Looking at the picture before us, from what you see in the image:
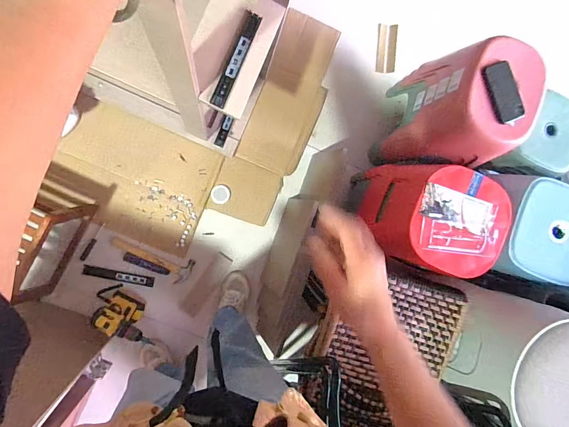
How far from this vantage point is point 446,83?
3.338ft

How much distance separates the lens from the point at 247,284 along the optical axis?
130.9 cm

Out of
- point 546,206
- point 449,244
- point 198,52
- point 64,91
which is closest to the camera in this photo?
point 64,91

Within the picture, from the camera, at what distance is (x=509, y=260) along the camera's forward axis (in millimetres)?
1030

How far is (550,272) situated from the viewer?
1030 mm

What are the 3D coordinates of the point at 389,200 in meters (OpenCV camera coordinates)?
(0.298, -0.036, 1.025)

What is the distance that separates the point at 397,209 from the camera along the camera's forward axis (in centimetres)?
96.4

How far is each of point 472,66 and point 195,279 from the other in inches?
42.35

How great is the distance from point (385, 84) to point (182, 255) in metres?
1.024

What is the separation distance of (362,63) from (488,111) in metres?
0.697

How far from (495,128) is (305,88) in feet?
2.238

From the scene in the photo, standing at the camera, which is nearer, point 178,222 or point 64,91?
point 64,91

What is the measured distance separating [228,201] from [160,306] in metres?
0.440

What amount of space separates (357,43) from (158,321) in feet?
4.376

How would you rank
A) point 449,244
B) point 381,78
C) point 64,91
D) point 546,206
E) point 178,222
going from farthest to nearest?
1. point 381,78
2. point 178,222
3. point 546,206
4. point 449,244
5. point 64,91

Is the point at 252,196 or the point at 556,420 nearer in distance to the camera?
the point at 556,420

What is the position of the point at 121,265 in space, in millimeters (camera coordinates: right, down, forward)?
(-570, 183, 1236)

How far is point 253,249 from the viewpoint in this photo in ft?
4.410

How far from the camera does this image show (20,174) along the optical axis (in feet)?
0.626

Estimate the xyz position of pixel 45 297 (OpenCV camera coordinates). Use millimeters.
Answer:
(-813, 285, 1198)

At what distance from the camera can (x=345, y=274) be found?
0.374 meters

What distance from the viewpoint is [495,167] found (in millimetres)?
1355

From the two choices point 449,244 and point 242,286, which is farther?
point 242,286
